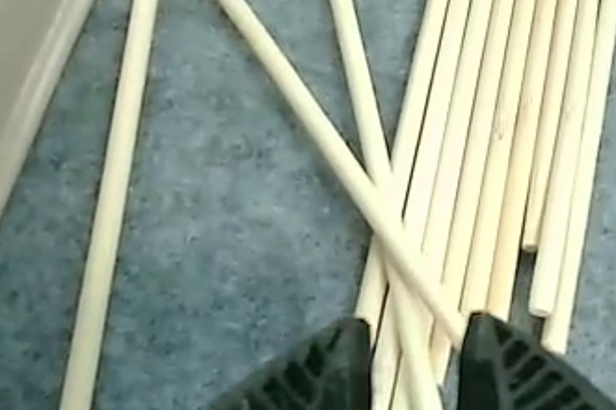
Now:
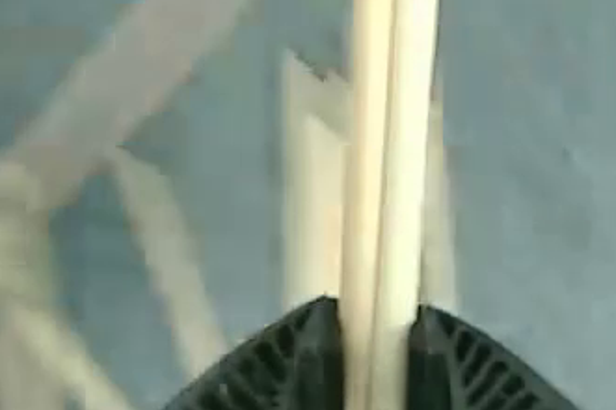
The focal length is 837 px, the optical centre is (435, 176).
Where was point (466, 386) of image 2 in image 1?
on the gripper
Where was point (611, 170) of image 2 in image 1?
out of view
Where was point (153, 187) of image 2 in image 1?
out of view
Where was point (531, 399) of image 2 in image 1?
on the gripper
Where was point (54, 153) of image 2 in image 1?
out of view
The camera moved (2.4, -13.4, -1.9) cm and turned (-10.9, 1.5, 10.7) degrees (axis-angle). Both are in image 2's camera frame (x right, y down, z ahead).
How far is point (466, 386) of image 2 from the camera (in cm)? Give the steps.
Same point in image 1: it moves with the camera, so can't triangulate
Depth: about 11.0 cm
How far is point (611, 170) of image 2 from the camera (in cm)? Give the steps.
Same point in image 1: out of view, so can't triangulate
Depth: about 24.6 cm
